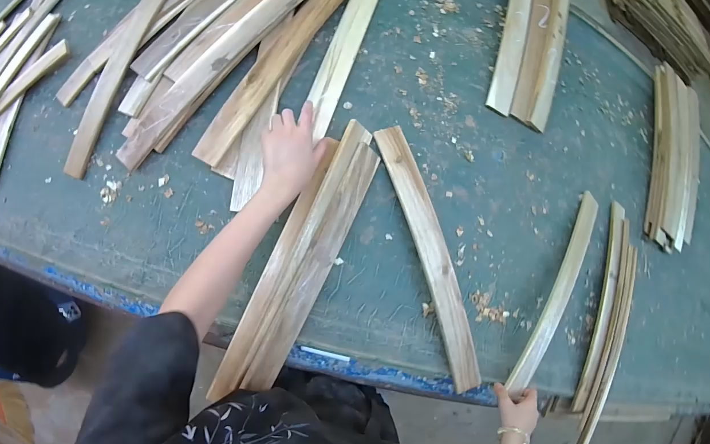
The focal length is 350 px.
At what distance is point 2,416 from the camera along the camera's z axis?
3.102ft

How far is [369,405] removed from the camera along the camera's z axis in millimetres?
456

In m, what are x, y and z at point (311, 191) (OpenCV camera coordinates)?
(-0.059, -0.042, 0.482)

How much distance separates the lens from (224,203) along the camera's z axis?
0.501 meters

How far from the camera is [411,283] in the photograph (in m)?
0.535

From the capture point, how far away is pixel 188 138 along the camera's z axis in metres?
0.501

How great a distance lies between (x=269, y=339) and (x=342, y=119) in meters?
0.341

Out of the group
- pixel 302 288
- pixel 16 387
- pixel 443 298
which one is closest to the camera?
pixel 302 288

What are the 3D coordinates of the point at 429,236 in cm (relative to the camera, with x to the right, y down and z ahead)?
(10.9, 1.9, 51.0)

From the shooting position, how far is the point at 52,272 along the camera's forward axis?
46.3 cm

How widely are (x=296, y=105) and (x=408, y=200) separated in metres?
0.218

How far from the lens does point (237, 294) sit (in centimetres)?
48.3

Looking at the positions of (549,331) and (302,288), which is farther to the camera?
(549,331)

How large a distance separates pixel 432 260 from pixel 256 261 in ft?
0.844

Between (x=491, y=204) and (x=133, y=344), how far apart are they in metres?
0.543

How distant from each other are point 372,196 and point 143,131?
14.50 inches

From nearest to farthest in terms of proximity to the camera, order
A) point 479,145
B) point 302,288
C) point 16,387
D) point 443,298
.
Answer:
point 302,288
point 443,298
point 479,145
point 16,387

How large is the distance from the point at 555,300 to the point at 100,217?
77.7cm

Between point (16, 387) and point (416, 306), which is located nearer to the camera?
point (416, 306)

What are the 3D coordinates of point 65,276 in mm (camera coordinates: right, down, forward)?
(-515, 87, 472)

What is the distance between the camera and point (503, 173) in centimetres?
56.8

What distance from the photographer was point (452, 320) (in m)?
0.494

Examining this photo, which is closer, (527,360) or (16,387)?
(527,360)
